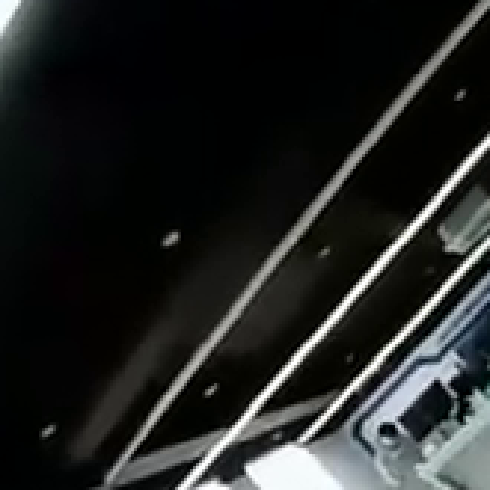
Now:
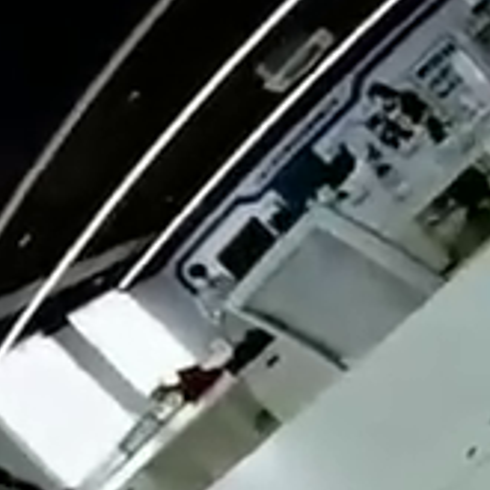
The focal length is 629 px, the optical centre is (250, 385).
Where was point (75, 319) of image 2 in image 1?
[252, 470]
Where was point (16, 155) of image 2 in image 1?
[207, 306]
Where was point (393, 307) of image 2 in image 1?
out of view
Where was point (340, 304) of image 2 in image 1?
out of view
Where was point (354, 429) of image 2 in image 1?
out of view
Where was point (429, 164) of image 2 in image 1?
out of view
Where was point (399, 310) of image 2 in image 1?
out of view
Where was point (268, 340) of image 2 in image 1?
out of view
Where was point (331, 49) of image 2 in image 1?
out of view
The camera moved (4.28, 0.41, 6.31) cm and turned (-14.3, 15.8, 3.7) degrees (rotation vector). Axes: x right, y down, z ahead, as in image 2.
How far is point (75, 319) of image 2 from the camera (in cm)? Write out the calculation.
Same point in image 1: (252, 470)
Lens distortion: too large to triangulate
Depth by eye ≈ 545.7 cm
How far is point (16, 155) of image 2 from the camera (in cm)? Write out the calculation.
Same point in image 1: (207, 306)
Lens distortion: too large to triangulate
Depth by eye ≈ 372.7 cm
